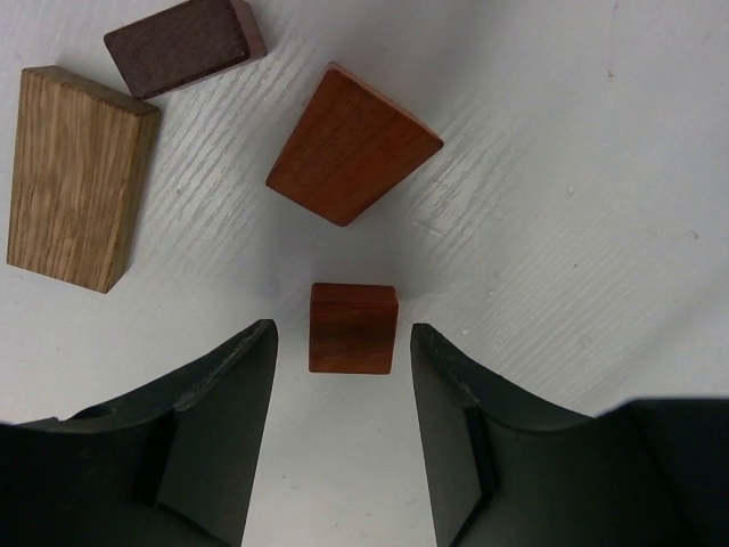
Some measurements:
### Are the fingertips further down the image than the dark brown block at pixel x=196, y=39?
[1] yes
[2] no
[1] yes

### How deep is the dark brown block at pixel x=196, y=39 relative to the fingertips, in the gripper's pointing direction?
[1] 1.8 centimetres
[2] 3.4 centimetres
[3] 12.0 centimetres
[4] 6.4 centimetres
[1] 1.8 centimetres

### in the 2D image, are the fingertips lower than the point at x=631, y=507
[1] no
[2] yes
[1] no

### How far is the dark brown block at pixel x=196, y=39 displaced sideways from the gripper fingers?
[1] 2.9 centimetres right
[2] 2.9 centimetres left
[2] 2.9 centimetres left

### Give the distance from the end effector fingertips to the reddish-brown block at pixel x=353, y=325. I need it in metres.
0.004 metres

